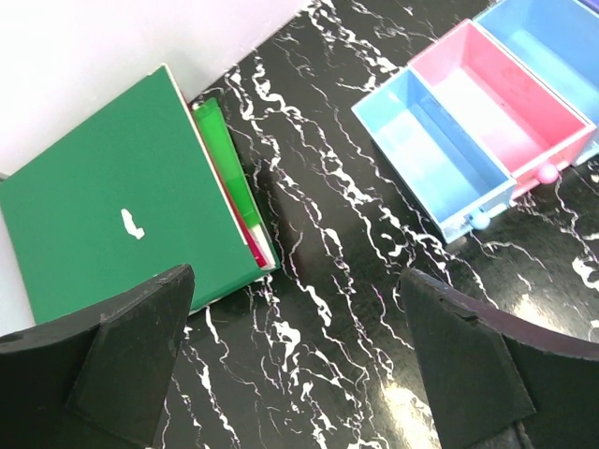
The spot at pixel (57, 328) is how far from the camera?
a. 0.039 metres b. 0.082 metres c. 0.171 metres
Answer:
b. 0.082 metres
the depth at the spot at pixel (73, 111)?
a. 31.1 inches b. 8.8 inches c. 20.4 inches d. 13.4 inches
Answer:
c. 20.4 inches
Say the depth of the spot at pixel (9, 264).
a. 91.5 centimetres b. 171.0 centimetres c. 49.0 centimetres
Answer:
c. 49.0 centimetres
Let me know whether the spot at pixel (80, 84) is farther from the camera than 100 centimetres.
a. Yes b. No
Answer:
b. No
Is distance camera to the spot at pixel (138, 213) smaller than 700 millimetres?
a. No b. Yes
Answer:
b. Yes
